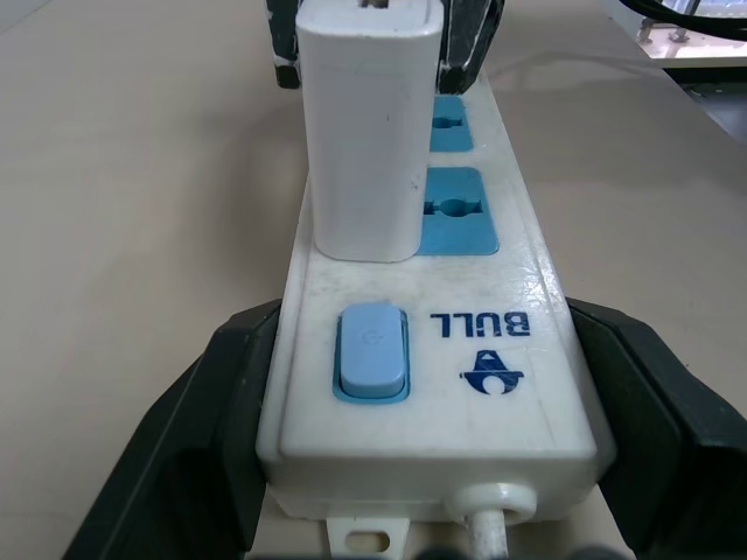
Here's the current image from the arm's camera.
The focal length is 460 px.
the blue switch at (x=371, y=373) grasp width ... 12 mm.
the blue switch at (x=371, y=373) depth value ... 76 mm.
